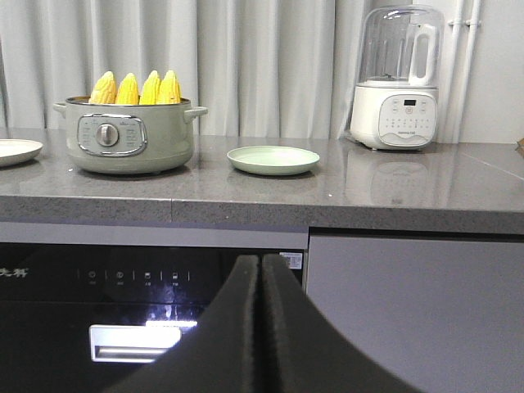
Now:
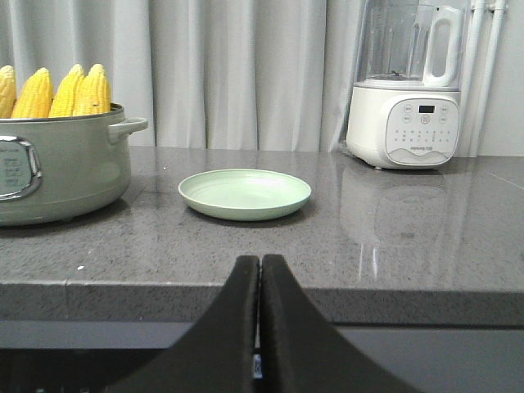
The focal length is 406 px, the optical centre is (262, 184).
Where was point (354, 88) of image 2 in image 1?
[356, 88]
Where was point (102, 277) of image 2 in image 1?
[191, 198]
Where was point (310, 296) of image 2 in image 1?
[317, 211]
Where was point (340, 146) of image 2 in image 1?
[345, 134]
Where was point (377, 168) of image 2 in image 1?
[373, 149]
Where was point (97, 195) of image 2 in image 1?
[177, 156]
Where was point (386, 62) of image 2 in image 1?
[381, 67]
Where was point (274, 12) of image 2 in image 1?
[294, 29]
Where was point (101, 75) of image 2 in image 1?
[173, 78]
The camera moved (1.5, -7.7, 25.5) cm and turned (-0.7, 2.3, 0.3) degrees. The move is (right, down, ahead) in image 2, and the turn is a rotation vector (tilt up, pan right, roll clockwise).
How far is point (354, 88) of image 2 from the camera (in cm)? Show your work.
Match in image 1: (356, 88)
Lens distortion: small
With the camera's turn undone = (356, 88) rotated by (0.7, -2.3, -0.3) degrees = (339, 83)
Parallax in x = 339 − 354 = -15 px
Pixels from centre = 339 − 262 = 77 px
Depth = (focal length × move right − pixels from centre × move ahead) ÷ parallax = (406 × 1.5 − 77 × 25.5) ÷ (-15) = (609 − 1963.5) ÷ (-15) = -1354.5 ÷ (-15) = 90.3 cm
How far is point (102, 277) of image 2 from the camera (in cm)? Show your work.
Match in image 1: (191, 198)
Lens distortion: small
With the camera's turn undone = (191, 198) rotated by (0.7, -2.3, -0.3) degrees = (174, 194)
Parallax in y = 194 − 277 = -83 px
Pixels from centre = 194 − 184 = 10 px
Depth = (focal length × move down − pixels from centre × move ahead) ÷ parallax = (406 × (-7.7) − 10 × 25.5) ÷ (-83) = (-3126.2 − 255) ÷ (-83) = -3381.2 ÷ (-83) = 40.7 cm
